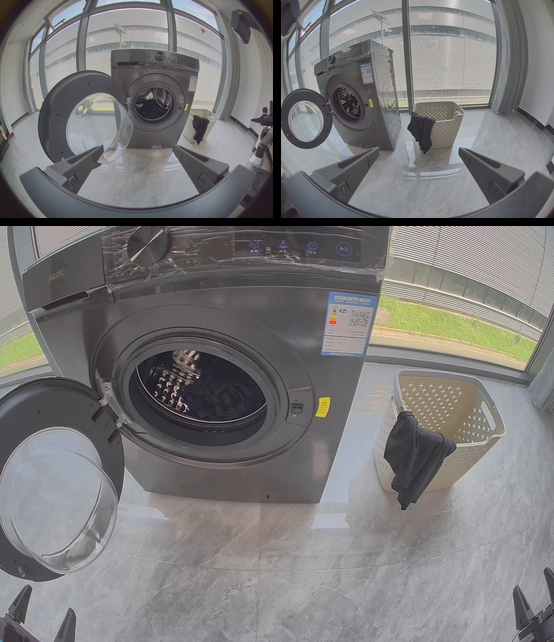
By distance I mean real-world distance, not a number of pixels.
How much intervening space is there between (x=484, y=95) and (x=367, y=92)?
1.702m

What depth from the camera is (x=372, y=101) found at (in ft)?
1.550

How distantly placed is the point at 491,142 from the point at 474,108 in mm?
760

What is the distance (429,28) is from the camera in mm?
835

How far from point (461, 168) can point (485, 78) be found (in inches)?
53.87

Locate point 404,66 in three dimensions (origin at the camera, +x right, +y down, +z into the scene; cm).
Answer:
(-16.6, -56.1, 104.6)

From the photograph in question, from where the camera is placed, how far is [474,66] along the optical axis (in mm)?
1062

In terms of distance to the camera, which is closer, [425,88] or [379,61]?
[379,61]

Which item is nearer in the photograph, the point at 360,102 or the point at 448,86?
the point at 360,102

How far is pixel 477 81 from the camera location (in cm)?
116.2

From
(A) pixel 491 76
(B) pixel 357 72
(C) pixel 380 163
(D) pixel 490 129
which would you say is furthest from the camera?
(A) pixel 491 76

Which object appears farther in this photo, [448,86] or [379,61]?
[448,86]

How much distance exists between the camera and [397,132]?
0.852 meters

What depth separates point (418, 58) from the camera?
1033 millimetres

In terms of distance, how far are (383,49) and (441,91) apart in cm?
98.2

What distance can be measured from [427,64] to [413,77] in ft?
0.902

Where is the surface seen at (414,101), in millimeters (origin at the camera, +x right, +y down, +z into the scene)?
(-49, -125, 1319)

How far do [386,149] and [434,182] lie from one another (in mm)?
467

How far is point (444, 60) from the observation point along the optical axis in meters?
1.044

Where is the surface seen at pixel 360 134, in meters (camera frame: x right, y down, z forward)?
(-0.476, 0.221, 0.620)

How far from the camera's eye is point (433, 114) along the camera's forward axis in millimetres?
820

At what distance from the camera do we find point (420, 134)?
1.837ft

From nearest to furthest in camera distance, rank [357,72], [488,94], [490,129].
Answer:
[357,72]
[490,129]
[488,94]
